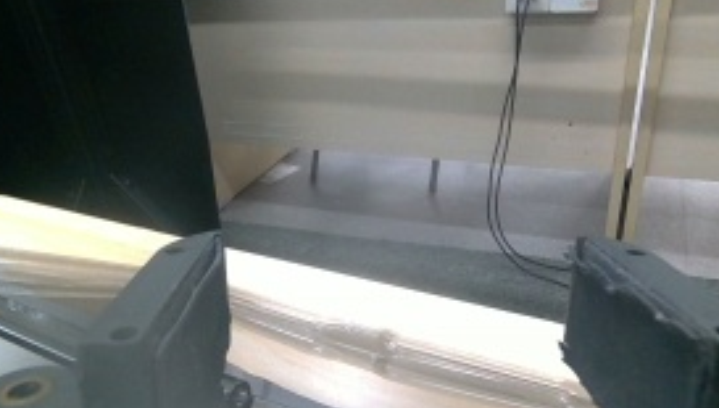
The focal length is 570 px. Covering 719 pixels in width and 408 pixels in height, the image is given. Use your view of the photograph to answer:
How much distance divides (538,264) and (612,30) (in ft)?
1.84

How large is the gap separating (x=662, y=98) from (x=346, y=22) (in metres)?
0.68

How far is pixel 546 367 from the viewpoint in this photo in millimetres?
249

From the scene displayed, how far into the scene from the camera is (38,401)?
5.8cm

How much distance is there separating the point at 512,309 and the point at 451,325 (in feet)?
3.46

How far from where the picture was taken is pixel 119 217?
142.1cm

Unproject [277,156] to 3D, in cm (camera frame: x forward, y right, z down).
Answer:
(209.4, -29.7, -17.0)

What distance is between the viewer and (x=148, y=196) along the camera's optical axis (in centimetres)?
139.9

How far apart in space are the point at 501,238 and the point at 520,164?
0.27 metres

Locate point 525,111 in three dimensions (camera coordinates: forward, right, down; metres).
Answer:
(1.242, 0.354, -0.195)

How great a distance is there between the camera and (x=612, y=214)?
1307mm

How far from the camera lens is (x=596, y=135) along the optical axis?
1220 millimetres

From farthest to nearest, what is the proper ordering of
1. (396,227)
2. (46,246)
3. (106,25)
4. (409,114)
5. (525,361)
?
(396,227), (409,114), (106,25), (46,246), (525,361)

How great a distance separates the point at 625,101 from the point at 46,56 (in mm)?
1221

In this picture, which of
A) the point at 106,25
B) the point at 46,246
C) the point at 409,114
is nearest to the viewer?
the point at 46,246

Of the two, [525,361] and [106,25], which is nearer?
[525,361]

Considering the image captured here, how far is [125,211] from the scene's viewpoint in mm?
1417

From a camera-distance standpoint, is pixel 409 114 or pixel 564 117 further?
pixel 409 114

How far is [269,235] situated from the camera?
1.69m

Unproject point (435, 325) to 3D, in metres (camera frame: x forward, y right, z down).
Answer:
(0.281, 0.038, 0.060)

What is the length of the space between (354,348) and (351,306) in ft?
0.10

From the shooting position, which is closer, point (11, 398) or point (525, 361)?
point (11, 398)

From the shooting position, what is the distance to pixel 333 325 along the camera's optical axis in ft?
0.94
